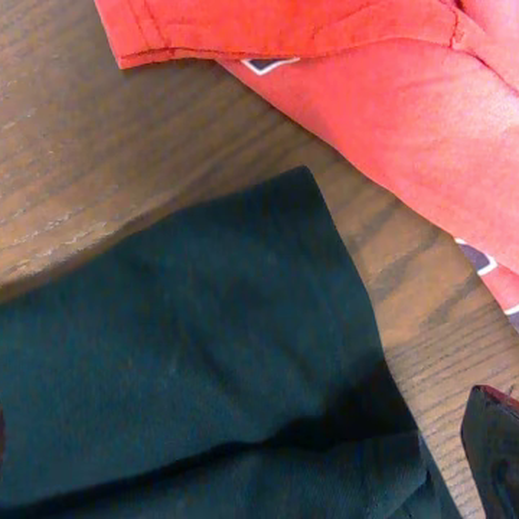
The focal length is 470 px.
Estimate the straight-line distance from the gripper tips to the black garment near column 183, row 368. Give it in cm. Digits only.
8.8
